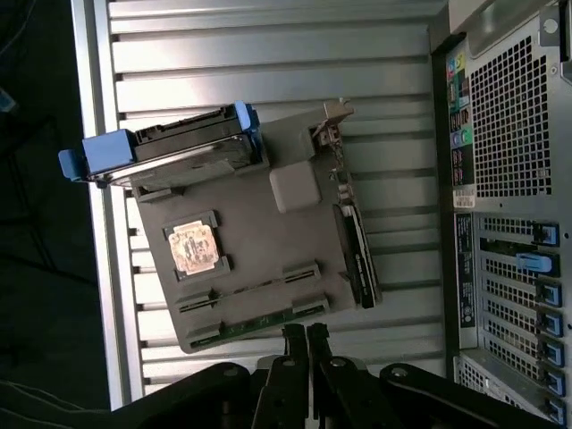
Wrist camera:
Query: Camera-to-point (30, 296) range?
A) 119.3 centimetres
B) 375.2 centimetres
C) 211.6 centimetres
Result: A) 119.3 centimetres
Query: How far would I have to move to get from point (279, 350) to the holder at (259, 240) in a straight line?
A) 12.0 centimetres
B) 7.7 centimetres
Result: A) 12.0 centimetres
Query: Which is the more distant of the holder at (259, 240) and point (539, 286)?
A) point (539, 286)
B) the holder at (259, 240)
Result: B) the holder at (259, 240)
